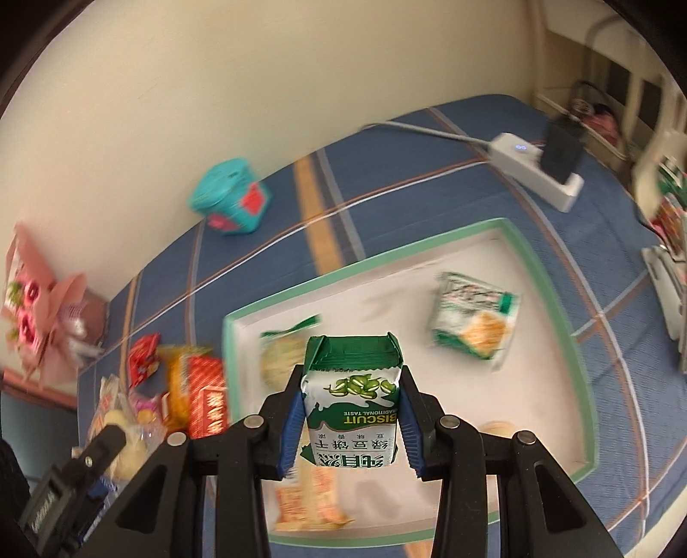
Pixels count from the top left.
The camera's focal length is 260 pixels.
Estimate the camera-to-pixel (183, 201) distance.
roughly 36 centimetres

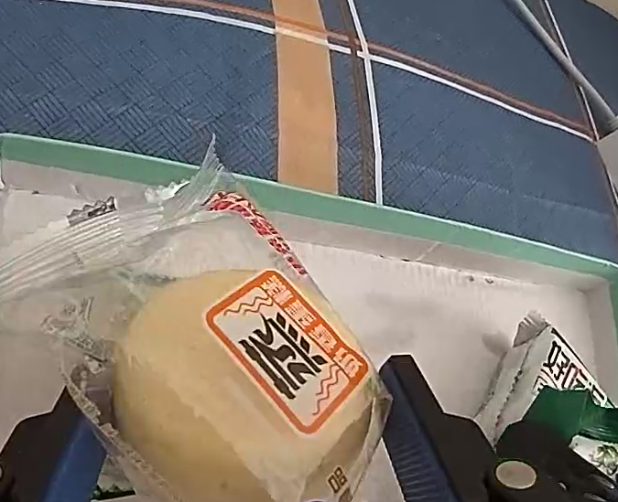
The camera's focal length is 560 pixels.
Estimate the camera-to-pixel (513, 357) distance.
roughly 22 centimetres

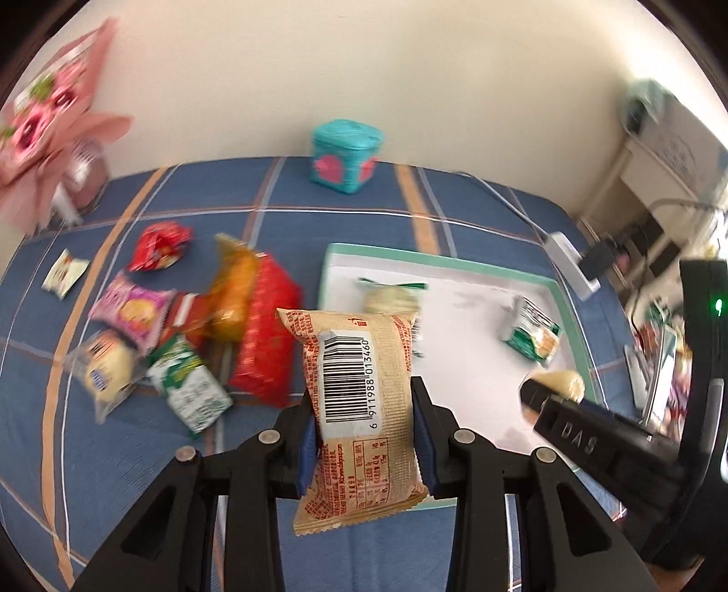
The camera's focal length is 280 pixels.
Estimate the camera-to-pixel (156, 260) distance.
roughly 24 centimetres

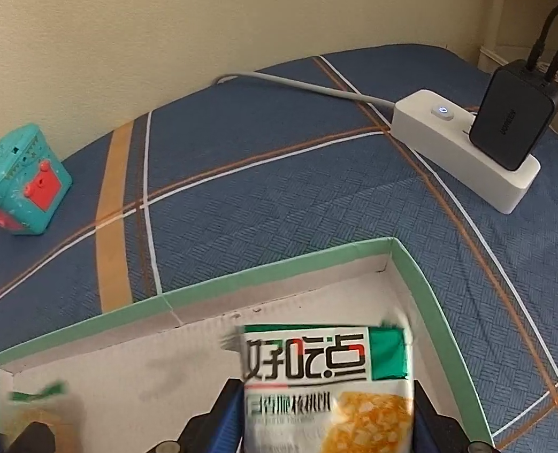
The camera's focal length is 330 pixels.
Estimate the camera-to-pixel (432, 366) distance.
roughly 14 centimetres

